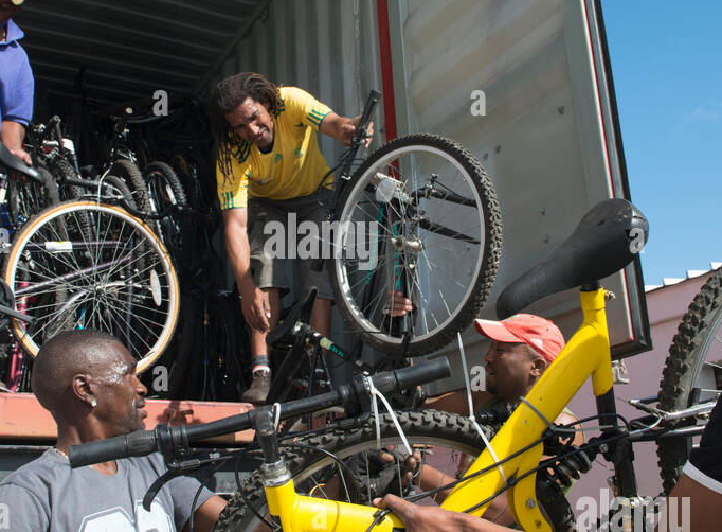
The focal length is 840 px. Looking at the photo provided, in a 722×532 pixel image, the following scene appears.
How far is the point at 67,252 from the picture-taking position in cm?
398

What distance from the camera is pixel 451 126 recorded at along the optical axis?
13.4 feet

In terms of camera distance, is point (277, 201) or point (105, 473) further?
point (277, 201)

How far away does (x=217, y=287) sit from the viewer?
558 cm

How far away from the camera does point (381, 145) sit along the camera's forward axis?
4319 millimetres

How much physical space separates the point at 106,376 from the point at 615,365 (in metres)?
1.84

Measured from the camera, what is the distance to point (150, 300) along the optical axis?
4385 millimetres

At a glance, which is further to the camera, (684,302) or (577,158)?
(684,302)

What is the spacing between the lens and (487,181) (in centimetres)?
342

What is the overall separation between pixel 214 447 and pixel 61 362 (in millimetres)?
1029

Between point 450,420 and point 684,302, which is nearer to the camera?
point 450,420

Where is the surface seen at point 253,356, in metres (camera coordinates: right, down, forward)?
(-0.55, 0.46, 4.22)

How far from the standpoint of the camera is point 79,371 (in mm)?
2270

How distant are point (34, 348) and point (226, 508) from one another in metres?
1.89

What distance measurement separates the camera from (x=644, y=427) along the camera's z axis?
7.80ft

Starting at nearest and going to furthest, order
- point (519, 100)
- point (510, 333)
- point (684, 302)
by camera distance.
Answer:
point (510, 333) → point (519, 100) → point (684, 302)

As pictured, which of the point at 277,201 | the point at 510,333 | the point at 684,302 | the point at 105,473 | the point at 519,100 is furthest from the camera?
the point at 684,302

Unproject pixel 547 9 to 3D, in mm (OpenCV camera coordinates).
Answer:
(766, -1056, 3530)

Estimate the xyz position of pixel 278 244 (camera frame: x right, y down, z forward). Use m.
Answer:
(-0.44, -0.11, 4.43)

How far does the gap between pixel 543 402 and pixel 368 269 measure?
1845 millimetres

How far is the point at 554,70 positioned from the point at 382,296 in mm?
1286

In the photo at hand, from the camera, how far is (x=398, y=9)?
4448 mm

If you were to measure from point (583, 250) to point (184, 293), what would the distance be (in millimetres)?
3491
